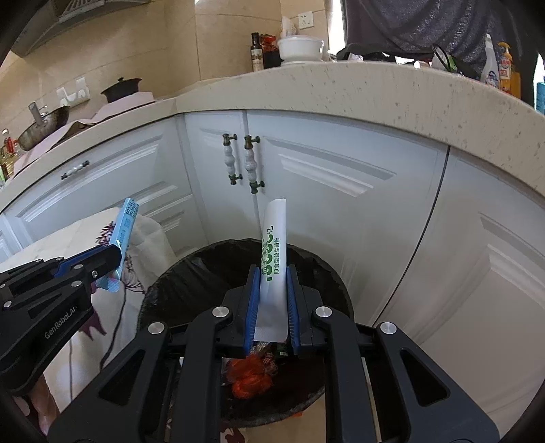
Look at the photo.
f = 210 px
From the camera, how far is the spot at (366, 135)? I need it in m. 0.204
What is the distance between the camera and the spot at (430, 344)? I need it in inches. 8.8
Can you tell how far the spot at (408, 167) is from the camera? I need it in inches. 7.2
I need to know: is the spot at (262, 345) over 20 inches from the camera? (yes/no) No.
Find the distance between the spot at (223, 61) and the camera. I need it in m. 0.649
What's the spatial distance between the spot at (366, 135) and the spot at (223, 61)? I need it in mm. 766
